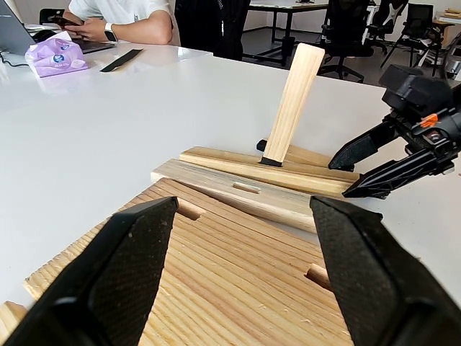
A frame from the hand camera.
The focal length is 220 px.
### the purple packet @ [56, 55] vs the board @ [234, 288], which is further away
I think the purple packet.

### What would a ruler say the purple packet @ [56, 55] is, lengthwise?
Roughly 123 millimeters.

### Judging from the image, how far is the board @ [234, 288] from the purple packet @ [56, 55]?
About 706 millimeters.

